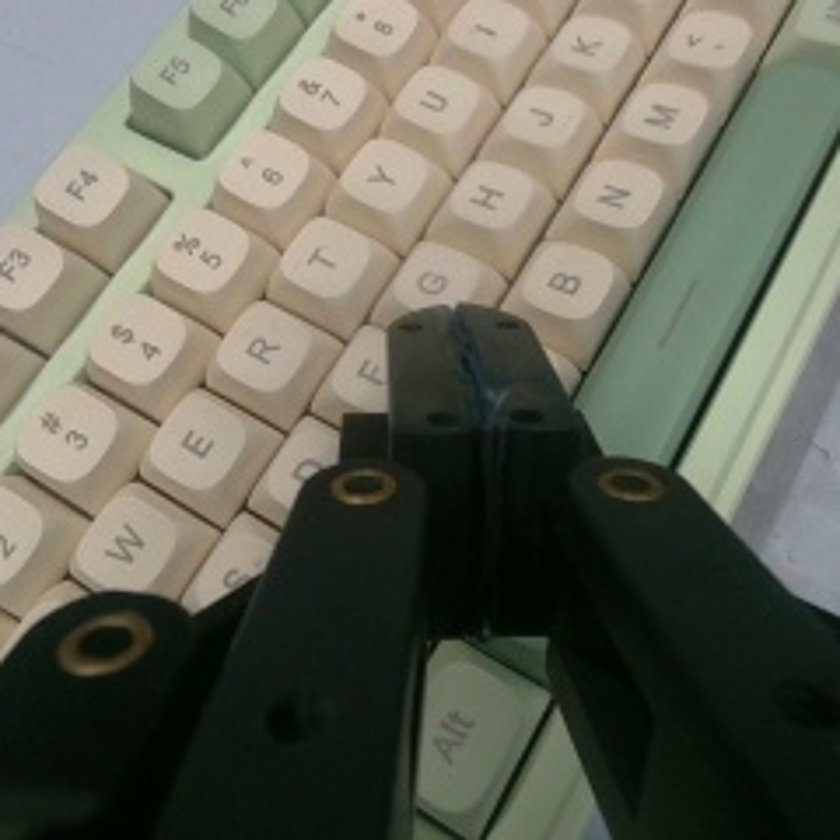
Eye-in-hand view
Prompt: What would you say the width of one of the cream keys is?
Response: ~1.7 centimetres.

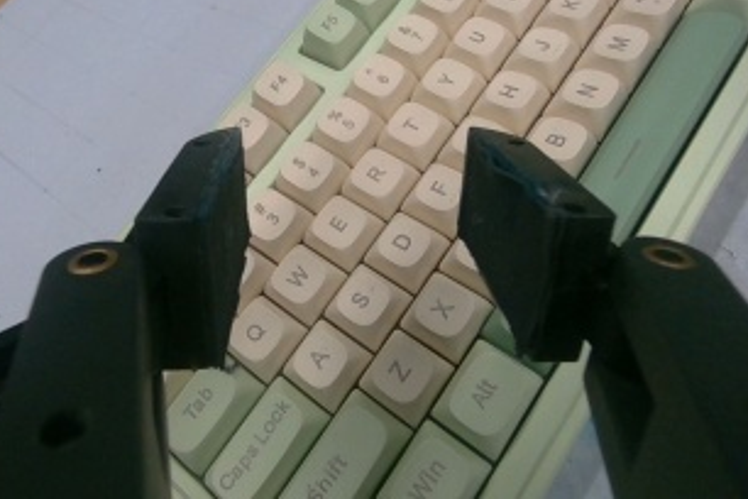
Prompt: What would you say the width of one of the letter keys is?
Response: ~1.7 centimetres.

